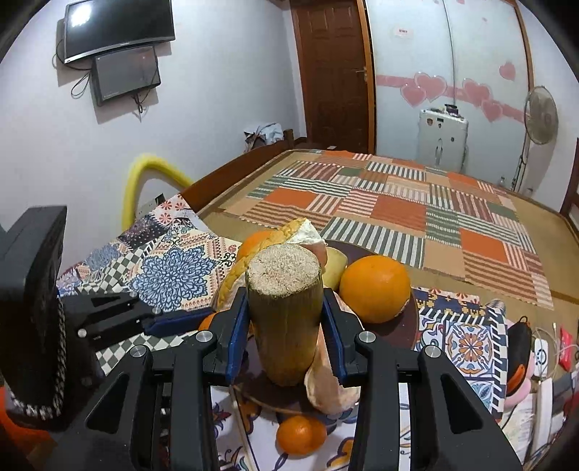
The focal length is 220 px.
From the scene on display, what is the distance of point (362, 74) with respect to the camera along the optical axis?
1.81 metres

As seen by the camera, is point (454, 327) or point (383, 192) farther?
point (383, 192)

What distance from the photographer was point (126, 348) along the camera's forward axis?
190 mm

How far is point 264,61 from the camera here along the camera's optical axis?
169.8 cm

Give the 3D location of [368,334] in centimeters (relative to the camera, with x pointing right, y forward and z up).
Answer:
(3.3, 7.6, -3.6)

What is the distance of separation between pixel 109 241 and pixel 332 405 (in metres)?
1.34

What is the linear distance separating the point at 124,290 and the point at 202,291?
0.13 meters

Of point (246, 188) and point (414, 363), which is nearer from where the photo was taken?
point (414, 363)

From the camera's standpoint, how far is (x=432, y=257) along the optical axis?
481mm

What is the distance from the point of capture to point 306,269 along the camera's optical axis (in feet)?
0.32

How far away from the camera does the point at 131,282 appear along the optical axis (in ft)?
0.89

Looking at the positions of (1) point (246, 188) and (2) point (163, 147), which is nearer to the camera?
(1) point (246, 188)

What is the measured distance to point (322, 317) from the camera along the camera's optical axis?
0.10 metres

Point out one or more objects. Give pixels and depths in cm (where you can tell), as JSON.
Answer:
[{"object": "striped patchwork mat", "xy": [398, 203], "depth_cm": 69.5}, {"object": "small orange", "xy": [300, 435]}, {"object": "large orange", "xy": [375, 288], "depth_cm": 16.4}, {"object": "upright sugarcane stub", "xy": [284, 308], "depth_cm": 8.9}]

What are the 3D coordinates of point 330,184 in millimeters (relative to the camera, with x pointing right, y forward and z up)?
(189, 852, 219)

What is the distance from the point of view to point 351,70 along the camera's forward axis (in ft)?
6.01

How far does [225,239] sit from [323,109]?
2.58 m

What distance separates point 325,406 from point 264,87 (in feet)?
7.75
